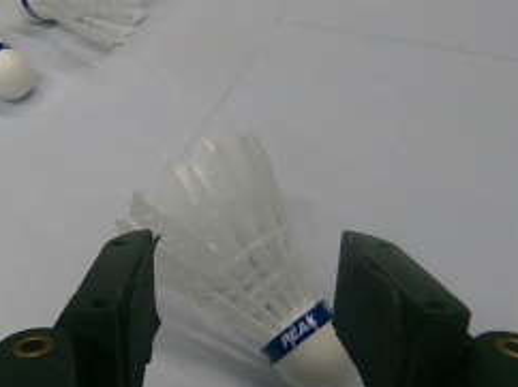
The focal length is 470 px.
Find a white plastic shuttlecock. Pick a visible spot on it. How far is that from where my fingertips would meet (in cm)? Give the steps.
Where the fingertips would meet: at (245, 283), depth ≈ 11.2 cm
White plastic shuttlecock: at (210, 208), depth ≈ 13.8 cm
Ahead = object depth - fingertip depth = 13.8 - 11.2 = 2.6 cm
Right of the fingertips ≈ -0.8 cm
Down from the fingertips ≈ -2.1 cm
Total distance = sqrt(ahead^2 + right^2 + down^2) = sqrt(2.6^2 + (-0.8)^2 + (-2.1)^2) = 3.4 cm
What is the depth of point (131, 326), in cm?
7.7
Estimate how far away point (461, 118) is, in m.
0.21
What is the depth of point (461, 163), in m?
0.19
